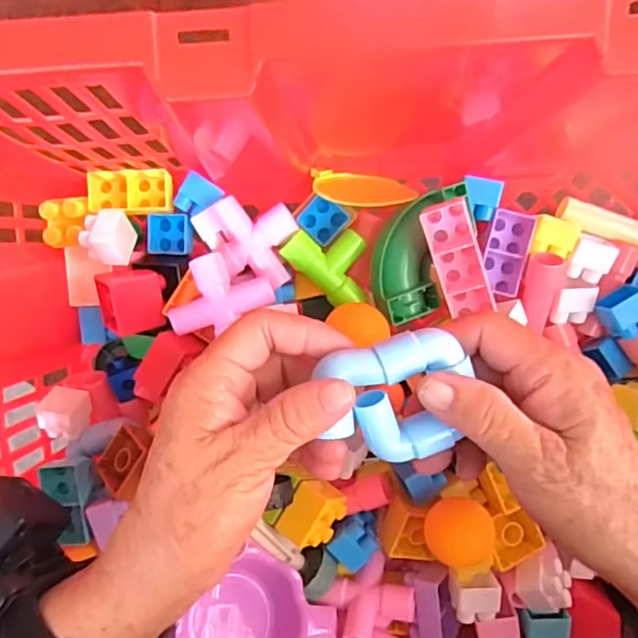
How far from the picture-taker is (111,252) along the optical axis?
34.3 cm

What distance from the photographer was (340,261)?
1.118 feet

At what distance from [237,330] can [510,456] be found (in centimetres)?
11.8

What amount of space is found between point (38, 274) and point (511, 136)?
28.2cm

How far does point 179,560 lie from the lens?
0.210 meters

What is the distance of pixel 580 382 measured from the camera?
227mm

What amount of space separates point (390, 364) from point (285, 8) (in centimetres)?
13.6

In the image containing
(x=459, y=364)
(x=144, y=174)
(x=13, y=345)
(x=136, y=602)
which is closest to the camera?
(x=136, y=602)

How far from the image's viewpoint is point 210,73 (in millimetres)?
213

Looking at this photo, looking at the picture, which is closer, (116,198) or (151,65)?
(151,65)

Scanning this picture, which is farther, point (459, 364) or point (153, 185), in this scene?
point (153, 185)

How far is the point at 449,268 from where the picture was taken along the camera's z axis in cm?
33.5

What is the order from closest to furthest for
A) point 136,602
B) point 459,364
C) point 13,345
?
point 136,602, point 459,364, point 13,345

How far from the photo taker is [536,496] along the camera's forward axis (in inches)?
8.87

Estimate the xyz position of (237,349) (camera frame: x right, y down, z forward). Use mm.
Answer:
(-33, 13, 240)

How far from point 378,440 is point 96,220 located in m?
0.210

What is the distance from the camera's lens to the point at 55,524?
0.808 feet

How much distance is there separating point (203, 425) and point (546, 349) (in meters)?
0.138

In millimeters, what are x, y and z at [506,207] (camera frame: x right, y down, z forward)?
(113, -67, 367)

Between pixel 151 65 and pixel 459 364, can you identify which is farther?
pixel 459 364

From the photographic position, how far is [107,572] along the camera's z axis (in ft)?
0.705

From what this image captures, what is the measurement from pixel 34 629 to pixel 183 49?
0.721ft

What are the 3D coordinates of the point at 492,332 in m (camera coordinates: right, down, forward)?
(0.071, 0.006, 0.245)
